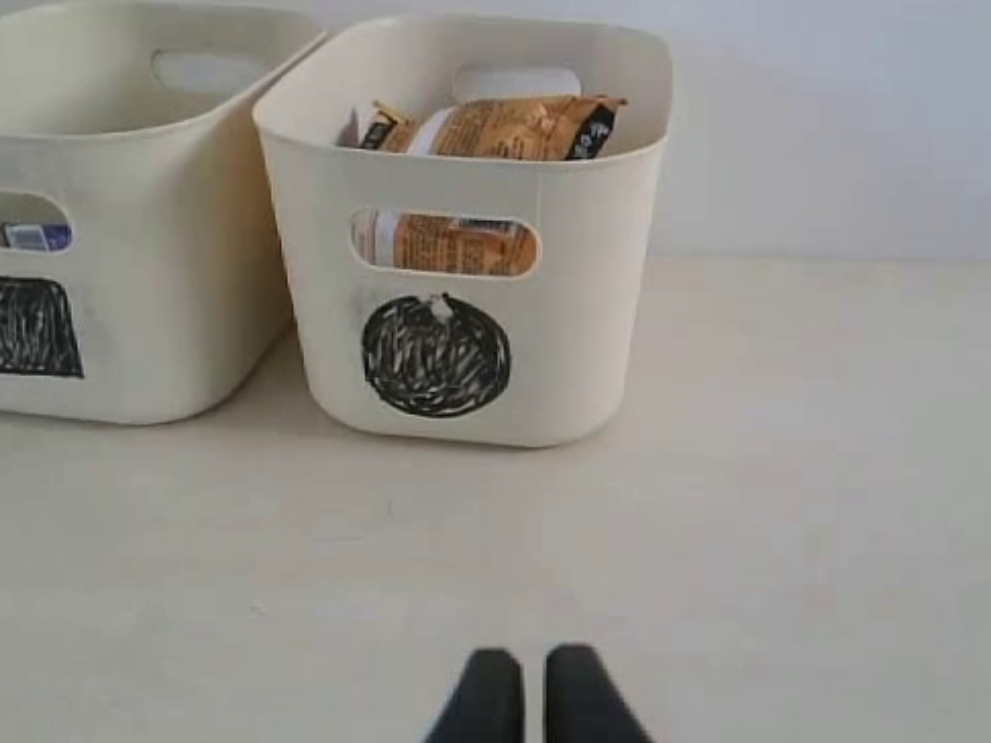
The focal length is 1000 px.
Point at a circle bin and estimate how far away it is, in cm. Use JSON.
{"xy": [545, 335], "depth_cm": 43.5}
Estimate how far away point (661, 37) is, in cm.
54.3
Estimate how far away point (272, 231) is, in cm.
50.6
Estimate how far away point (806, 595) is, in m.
0.40
